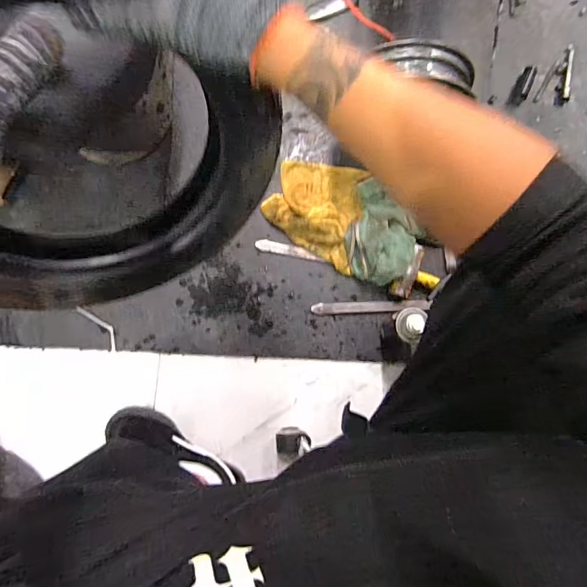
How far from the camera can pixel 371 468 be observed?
298 mm

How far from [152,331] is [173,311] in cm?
5.5

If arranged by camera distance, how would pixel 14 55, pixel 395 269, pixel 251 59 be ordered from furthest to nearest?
pixel 395 269 → pixel 251 59 → pixel 14 55

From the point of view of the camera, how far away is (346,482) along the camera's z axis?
12.12 inches

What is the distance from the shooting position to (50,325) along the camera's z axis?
2.824 ft

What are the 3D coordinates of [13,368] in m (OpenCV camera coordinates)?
(-0.549, 0.144, 0.863)

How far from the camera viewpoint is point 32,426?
84.9 centimetres

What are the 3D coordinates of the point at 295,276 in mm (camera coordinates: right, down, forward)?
(7, -37, 857)

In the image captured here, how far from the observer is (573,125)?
86.0cm

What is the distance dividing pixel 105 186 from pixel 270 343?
48.3cm

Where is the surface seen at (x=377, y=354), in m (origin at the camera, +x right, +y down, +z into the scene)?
(0.172, 0.121, 0.839)

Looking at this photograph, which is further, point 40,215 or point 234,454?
point 40,215

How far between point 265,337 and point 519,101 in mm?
758

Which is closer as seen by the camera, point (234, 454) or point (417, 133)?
point (417, 133)

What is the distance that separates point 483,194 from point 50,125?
921 millimetres

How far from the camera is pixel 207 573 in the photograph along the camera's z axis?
31.2 centimetres

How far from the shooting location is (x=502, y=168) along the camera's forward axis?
25.6 centimetres

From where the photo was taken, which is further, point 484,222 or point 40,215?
point 40,215

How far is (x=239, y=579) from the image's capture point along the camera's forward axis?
0.300 m

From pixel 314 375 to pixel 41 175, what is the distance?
716 millimetres

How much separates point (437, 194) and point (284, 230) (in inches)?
23.20

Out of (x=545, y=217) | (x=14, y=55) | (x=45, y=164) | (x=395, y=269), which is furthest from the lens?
(x=45, y=164)

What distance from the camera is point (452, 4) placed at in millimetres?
910
